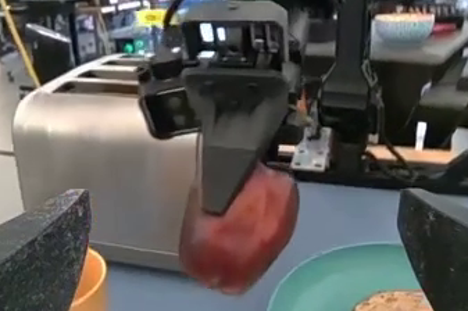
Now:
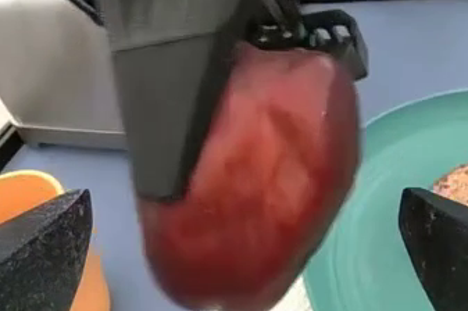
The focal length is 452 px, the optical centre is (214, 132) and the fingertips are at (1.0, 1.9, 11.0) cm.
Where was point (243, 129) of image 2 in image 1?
[255, 194]
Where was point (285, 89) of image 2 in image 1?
[274, 183]
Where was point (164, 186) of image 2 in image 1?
[218, 207]
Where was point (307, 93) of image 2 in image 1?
[282, 187]
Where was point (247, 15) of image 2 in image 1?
[267, 149]
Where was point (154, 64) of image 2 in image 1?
[225, 157]
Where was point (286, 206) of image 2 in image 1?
[265, 233]
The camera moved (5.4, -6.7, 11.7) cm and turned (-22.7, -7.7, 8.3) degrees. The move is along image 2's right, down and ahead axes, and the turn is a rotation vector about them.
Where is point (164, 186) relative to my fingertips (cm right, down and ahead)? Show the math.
In image 1: (218, 207)
Lens distortion: small
Without the rotation = (218, 207) rotated by (22.7, 7.7, -8.3) degrees = (278, 20)
Shift in y = 20 − 186 = -166 px
Pixels from centre = 20 − 132 = -112 px
Depth = (focal length × move down − pixels from centre × move ahead) / shift = (452 × (-6.7) − (-112) × 11.7) / (-166) = (-3028.4 − (-1310.4)) / (-166) = -1718 / (-166) = 10.3 cm
Right of the camera = (x − centre x) × depth / focal length = (164 − 214) × 10.3 / 452 = -1.1 cm
Down from the camera = (y − centre y) × depth / focal length = (186 − 132) × 10.3 / 452 = 1.2 cm
Offset = (right, down, depth) − fingertips = (-1.1, 1.2, 10.3) − (1.0, 1.9, 11.0) = (-2.1, -0.7, -0.7) cm
Between the fingers? maybe
